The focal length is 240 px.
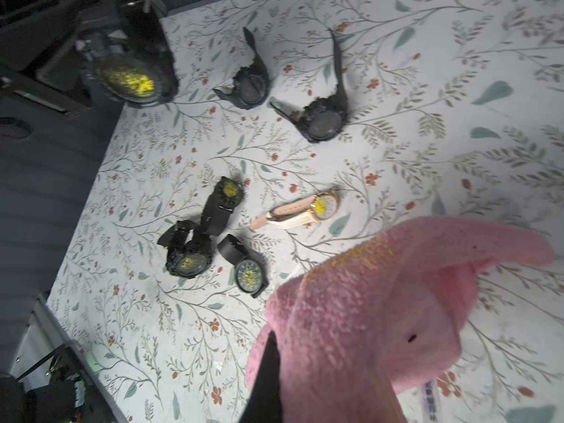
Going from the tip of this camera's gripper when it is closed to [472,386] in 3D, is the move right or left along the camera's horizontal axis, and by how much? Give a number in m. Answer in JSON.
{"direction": "right", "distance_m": 0.148}

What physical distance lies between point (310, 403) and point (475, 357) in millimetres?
206

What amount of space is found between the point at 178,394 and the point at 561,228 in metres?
0.440

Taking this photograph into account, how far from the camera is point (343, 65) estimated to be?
31.2 centimetres

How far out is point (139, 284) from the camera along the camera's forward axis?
0.415 m

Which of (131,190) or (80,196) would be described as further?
(80,196)

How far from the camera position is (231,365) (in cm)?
29.5

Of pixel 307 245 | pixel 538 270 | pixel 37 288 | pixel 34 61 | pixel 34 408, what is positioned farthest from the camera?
pixel 37 288

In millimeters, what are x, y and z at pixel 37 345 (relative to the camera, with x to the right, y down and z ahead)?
(-525, 270, 534)

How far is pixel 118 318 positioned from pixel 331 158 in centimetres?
43.3

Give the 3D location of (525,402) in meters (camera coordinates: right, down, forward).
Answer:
(0.179, 0.130, 0.169)

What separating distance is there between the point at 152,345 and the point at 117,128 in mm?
486

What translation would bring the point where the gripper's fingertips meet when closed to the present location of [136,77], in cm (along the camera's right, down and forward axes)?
(-10.4, -13.5, 6.9)

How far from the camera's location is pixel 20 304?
1.865 ft

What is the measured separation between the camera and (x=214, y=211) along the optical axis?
320 mm

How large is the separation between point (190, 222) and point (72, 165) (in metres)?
0.446

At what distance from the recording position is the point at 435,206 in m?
0.224

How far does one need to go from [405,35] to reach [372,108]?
92 millimetres

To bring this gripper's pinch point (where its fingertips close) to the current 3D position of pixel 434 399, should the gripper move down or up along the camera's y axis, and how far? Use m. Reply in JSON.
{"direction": "down", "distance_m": 0.096}

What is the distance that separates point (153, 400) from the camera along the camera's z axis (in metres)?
0.342

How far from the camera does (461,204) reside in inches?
8.43

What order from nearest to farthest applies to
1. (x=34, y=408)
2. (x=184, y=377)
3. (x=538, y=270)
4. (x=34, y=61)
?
(x=34, y=61)
(x=538, y=270)
(x=184, y=377)
(x=34, y=408)

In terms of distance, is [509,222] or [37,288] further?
[37,288]

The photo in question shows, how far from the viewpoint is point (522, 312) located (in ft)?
0.590

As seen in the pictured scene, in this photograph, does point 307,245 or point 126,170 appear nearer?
point 307,245

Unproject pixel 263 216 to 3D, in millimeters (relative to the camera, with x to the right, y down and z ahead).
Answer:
(-23, 5, 302)

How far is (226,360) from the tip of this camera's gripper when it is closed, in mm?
249
